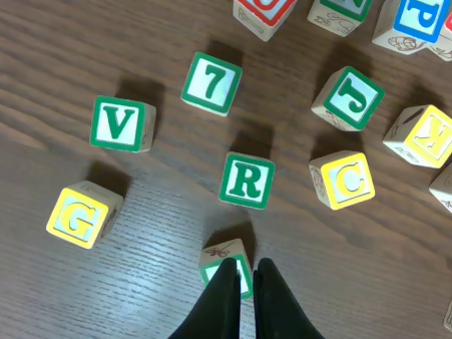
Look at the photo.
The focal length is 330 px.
A grasp on the green picture cube located at (122, 127) requires a jaw opening of about 35 mm.
Measured across, the yellow block located at (349, 187) comes to 30 mm.
The width across the green-framed cube located at (211, 85) works out to 29 mm.
In this image, the depth of the green-framed cube located at (211, 85) is roughly 193 mm.
